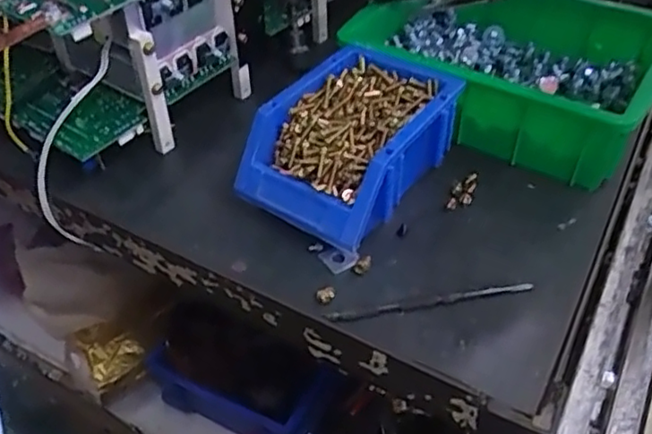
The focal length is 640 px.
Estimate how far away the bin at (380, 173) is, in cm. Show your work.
Opposite edges: (391, 55), (301, 230)
Real size ≈ 14.6 cm
Size in pixels = √((391 − 301)² + (230 − 55)²) = 197 px
Depth = focal length × real size / size in pixels = 640 × 14.6 / 197 = 47.4 cm
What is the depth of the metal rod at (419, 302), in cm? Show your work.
Opposite edges: (329, 320), (533, 285)
Real size ≈ 13.1 cm
Size in pixels = √((533 − 329)² + (320 − 285)²) = 207 px
Depth = focal length × real size / size in pixels = 640 × 13.1 / 207 = 40.5 cm
